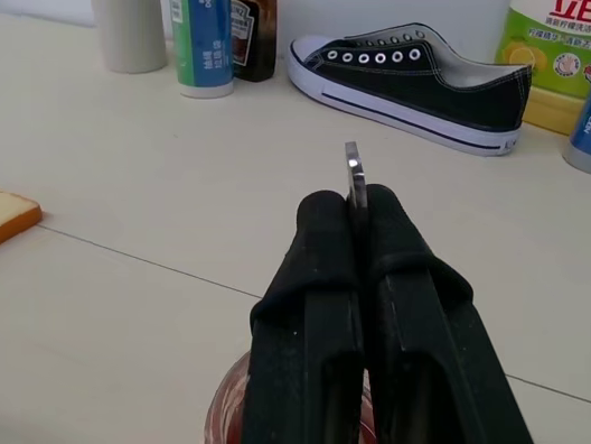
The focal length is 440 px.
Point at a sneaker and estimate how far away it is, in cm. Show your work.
Location: (401, 79)
Opposite edges: (392, 126), (426, 26)
Size in pixels = √((426 − 392)² + (126 − 26)²) = 106 px
Real size ≈ 10.1 cm
Depth = focal length × real size ÷ size in pixels = 440 × 10.1 ÷ 106 = 41.9 cm
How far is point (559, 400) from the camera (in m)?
0.200
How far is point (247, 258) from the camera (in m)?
0.270
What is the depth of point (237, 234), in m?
0.288
